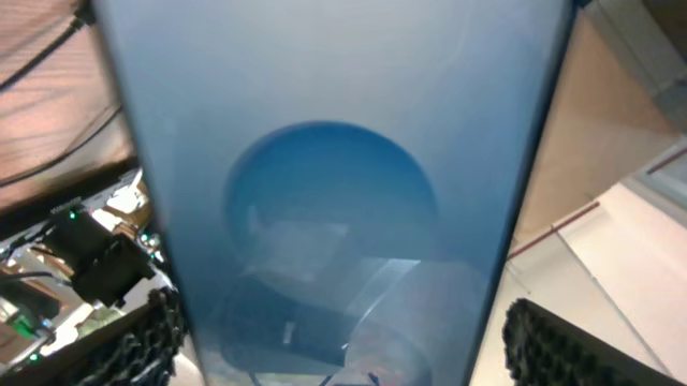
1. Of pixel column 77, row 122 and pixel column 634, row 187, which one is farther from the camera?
Pixel column 634, row 187
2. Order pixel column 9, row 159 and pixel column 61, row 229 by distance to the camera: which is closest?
Pixel column 9, row 159
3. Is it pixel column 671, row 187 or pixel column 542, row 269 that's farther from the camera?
Pixel column 542, row 269
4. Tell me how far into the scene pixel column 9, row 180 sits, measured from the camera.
Around 353 mm
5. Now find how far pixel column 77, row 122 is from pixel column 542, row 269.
Around 3139 mm
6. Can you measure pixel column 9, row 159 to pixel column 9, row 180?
Around 42 mm
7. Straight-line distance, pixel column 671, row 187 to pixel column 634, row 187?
Around 241 mm
